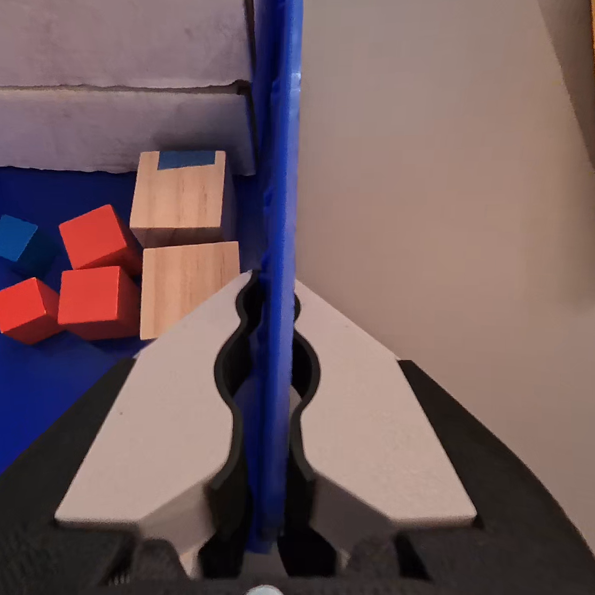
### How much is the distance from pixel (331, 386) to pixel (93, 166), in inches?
7.7

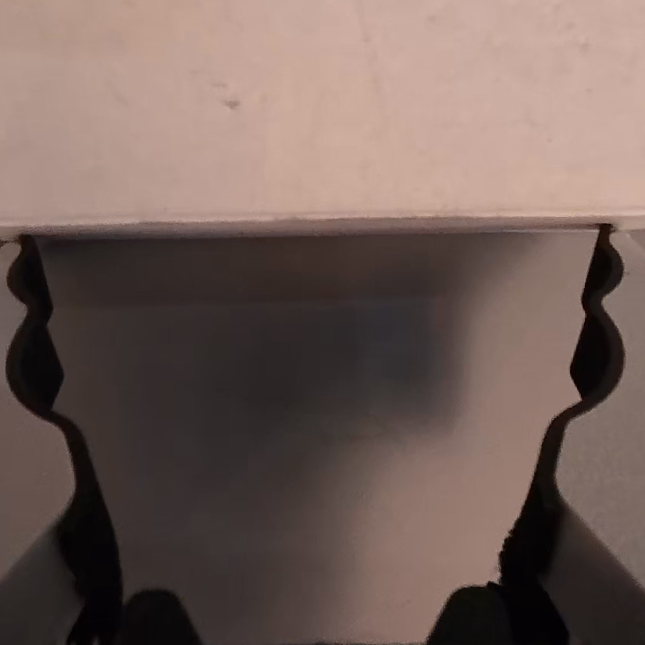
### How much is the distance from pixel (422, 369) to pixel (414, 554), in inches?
1.9

